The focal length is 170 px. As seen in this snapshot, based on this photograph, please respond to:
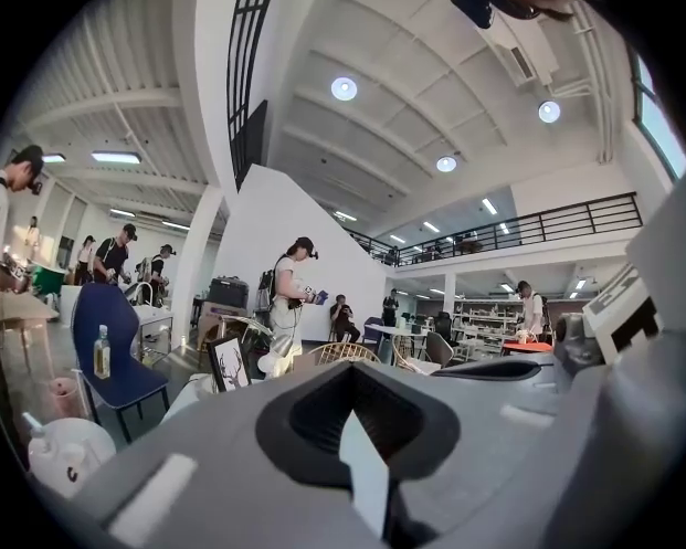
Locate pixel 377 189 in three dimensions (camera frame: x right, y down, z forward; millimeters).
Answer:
(1194, -3025, 5500)

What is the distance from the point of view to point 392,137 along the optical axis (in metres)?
3.802

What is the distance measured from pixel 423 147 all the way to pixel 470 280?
417.4 cm

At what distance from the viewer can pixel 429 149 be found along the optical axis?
3.930 m

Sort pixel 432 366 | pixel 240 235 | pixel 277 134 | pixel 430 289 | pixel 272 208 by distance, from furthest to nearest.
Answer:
pixel 430 289 → pixel 277 134 → pixel 272 208 → pixel 240 235 → pixel 432 366

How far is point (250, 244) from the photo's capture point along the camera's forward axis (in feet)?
9.164

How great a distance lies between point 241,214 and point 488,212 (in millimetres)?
6793

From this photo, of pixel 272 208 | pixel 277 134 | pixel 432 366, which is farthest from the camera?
pixel 277 134

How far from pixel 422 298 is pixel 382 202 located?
13.250 feet

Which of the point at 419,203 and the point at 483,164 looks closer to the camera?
the point at 483,164

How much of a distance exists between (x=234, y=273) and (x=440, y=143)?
5960 mm

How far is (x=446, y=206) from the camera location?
4240mm

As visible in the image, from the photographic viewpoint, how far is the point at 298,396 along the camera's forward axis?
62mm

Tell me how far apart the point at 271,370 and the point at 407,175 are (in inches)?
245.56

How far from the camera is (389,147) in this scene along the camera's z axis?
4.110m

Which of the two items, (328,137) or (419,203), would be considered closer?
(328,137)

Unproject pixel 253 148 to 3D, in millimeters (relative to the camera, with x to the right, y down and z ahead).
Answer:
(-2046, -2874, 3057)

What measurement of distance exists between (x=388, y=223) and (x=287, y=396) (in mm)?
6351

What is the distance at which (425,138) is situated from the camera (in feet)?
11.889

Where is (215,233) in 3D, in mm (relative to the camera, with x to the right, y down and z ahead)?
(-3265, -1066, 3684)

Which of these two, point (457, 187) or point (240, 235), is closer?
point (240, 235)

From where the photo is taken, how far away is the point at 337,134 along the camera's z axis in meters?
3.914

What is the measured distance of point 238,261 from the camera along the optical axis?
2.664 metres
